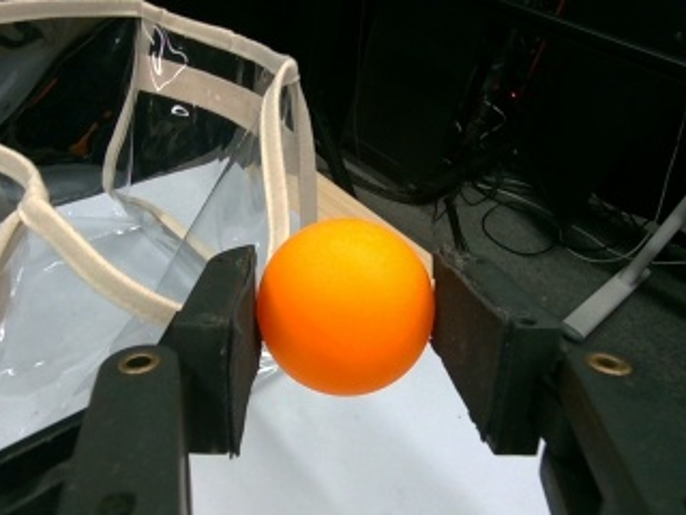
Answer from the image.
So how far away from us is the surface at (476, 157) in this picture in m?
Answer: 1.80
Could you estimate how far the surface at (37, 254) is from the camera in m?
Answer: 0.37
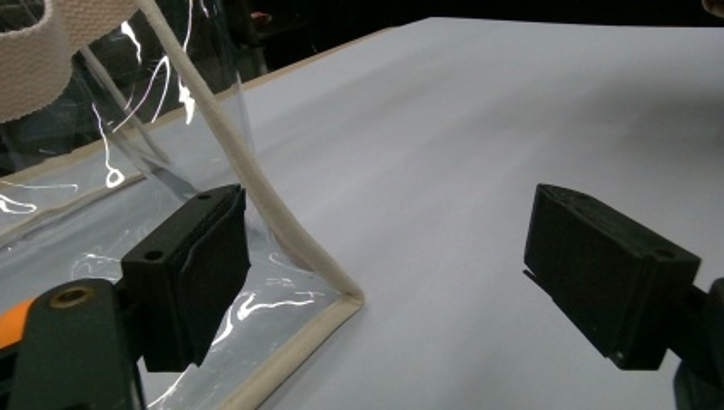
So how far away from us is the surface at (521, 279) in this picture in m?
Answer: 0.19
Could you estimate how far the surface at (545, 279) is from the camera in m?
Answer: 0.09
